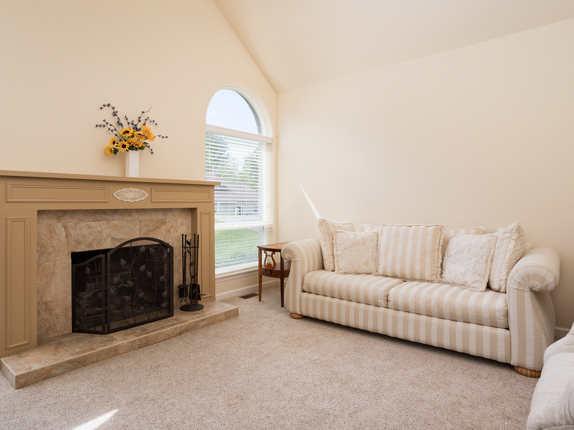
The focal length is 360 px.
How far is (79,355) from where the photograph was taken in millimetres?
2471

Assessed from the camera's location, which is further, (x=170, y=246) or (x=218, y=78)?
(x=218, y=78)

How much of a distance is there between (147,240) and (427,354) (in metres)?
2.52

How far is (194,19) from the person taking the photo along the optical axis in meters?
3.82

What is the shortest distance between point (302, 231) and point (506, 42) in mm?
2913

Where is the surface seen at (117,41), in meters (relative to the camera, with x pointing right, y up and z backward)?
(-1.54, 1.57, -3.18)

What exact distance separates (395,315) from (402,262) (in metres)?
0.54

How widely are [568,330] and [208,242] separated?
332cm

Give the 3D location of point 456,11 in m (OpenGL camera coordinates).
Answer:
(1.52, 1.83, -3.18)

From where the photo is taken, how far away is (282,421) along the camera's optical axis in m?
1.88

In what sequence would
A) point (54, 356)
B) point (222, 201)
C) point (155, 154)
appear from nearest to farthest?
1. point (54, 356)
2. point (155, 154)
3. point (222, 201)

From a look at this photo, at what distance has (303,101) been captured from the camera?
15.3ft

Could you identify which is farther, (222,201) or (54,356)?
(222,201)

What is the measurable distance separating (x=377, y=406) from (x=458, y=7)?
327 centimetres

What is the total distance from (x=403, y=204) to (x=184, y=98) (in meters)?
2.58

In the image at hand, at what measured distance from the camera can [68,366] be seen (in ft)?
7.89

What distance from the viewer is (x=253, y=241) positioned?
475cm

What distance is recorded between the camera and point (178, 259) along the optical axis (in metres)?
3.59

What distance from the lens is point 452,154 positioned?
3531 millimetres

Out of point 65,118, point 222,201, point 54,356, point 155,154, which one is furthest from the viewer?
point 222,201

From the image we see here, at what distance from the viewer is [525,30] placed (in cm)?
313

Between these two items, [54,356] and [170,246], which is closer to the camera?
[54,356]

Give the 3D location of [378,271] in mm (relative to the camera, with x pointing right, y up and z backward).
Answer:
(858, -533, -3412)
